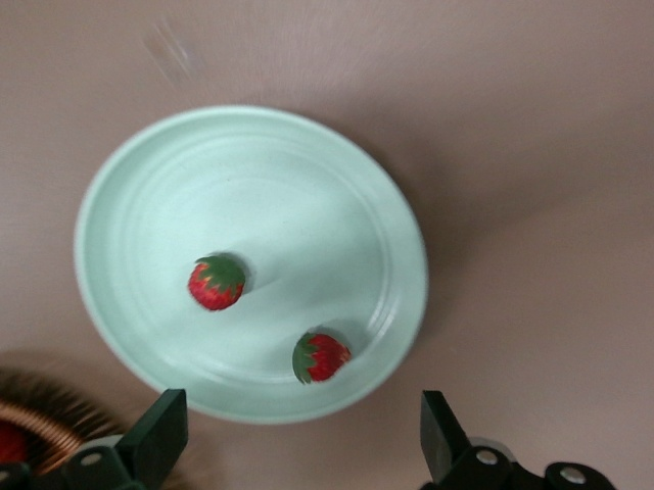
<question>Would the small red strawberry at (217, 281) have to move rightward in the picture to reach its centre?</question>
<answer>yes</answer>
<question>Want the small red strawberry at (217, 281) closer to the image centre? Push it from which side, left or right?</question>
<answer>left</answer>
